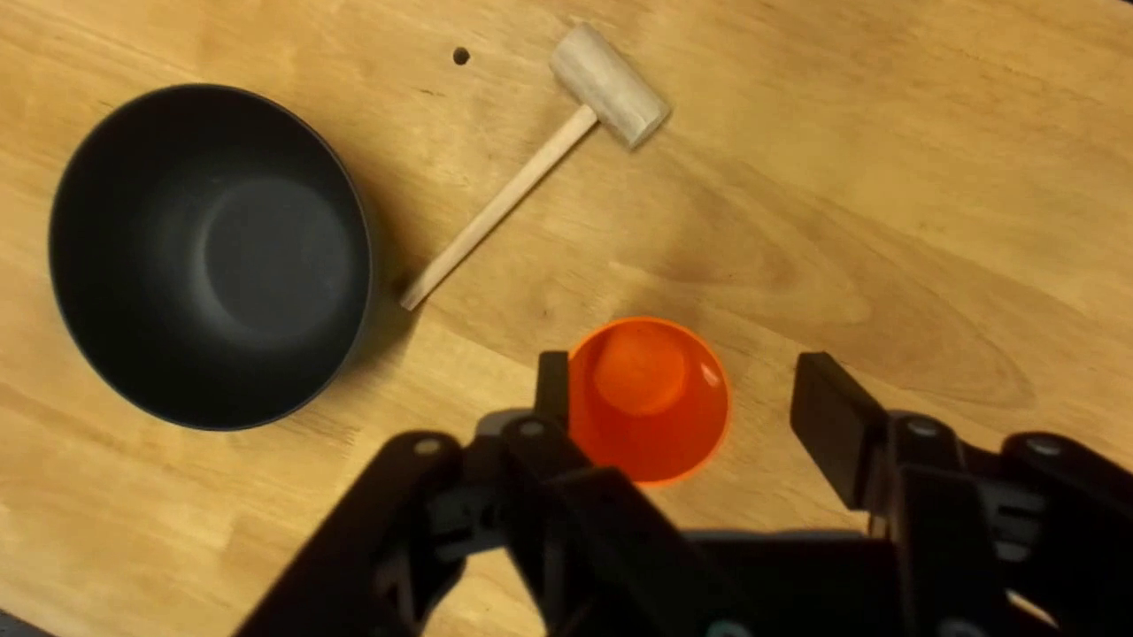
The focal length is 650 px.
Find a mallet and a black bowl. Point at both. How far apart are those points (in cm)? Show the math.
Mallet: at (510, 197), depth ≈ 35.6 cm
Black bowl: at (213, 256), depth ≈ 38.5 cm
Offset across the image ≈ 18.1 cm
Depth offset = 38.5 - 35.6 = 2.9 cm
Distance = √(offset across the image² + depth offset²) = √(18.1² + 2.9²) = 18.3 cm
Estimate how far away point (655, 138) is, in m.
0.35
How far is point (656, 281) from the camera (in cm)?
36.5
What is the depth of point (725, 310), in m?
0.36
